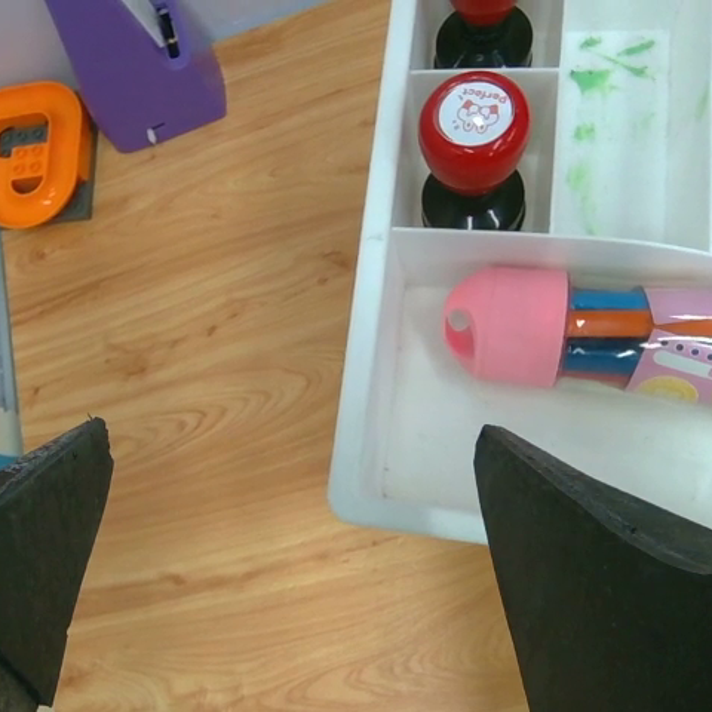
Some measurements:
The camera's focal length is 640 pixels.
1. If the pink cap located at (x=506, y=307) were turned to face the purple stapler, would it be facing to the left or right in the photo?
left
2. Suppose someone mistakenly exchanged the positions of the purple stapler and the pink cap located at (x=506, y=307). Would the purple stapler end up on the right or left of the pink cap located at (x=506, y=307) from this camera's view?
right
3. Bucketing x into two bins where bin 0 is the left half, which does the part of the white organizer tray located at (x=699, y=163) fall in, column 1 or column 0?
column 1
4. If you moved straight from the lens to each object at the same pace, which trip, to the pink cap located at (x=506, y=307) or the purple stapler, would be slower?
the purple stapler
5. With pixel columns counted from the left edge, is the white organizer tray located at (x=699, y=163)'s column minus the centre column negative or positive?
positive
